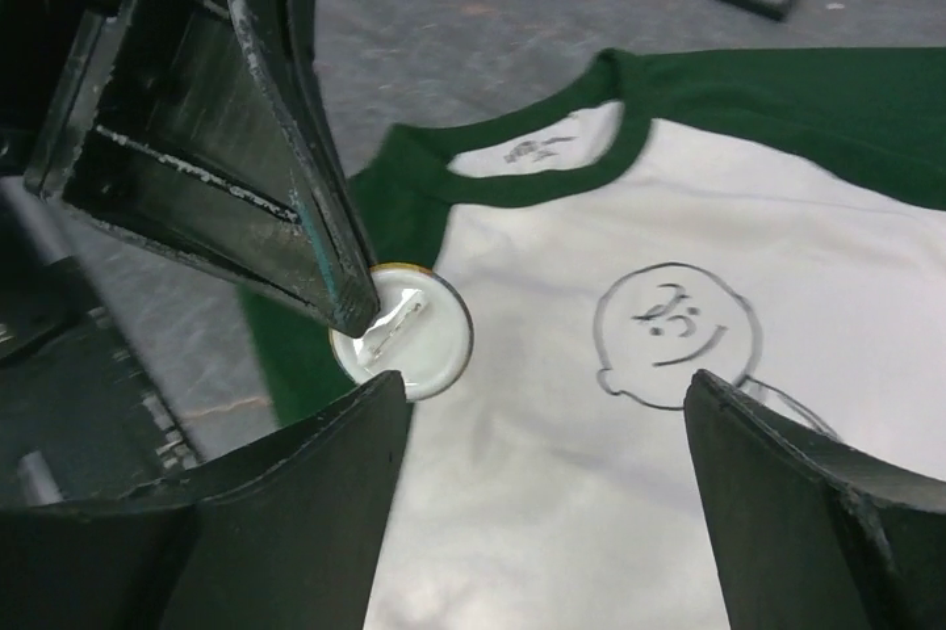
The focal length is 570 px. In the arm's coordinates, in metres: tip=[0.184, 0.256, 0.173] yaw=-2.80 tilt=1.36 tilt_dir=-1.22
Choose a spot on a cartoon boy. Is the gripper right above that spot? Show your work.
Cartoon boy: at (674, 327)
Spot straight below the gripper: (548, 485)
Gap right in the image ≈ 0.073 m
Gap up in the image ≈ 0.092 m
Image right, in the arm's axes = (cos(yaw), sin(yaw)) = (cos(-2.80), sin(-2.80)) = (-0.942, -0.335)
Image up, in the arm's axes = (-sin(yaw), cos(yaw)) = (0.335, -0.942)
Move = gap right · image right + gap up · image up = 0.073 · (-0.942, -0.335) + 0.092 · (0.335, -0.942) = (-0.038, -0.111) m
Goal = tip + move = (0.184, 0.256) + (-0.038, -0.111) = (0.146, 0.145) m
Distance to move = √((-0.038)² + (-0.111)²) = 0.117 m
Lined up (within 0.02 m)? 0.117 ≥ 0.02, so no
